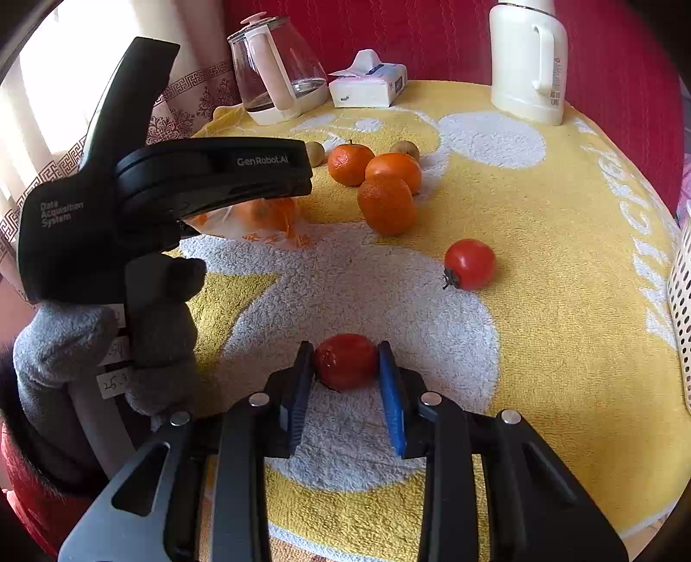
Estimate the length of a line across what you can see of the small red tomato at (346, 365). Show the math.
Real size ≈ 2.7 cm
Edge pixels: (346, 333), (346, 392)
Size in the image = 392 - 333 = 59 px
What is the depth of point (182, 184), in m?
0.066
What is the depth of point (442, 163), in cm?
20.9
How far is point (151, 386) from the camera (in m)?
0.079
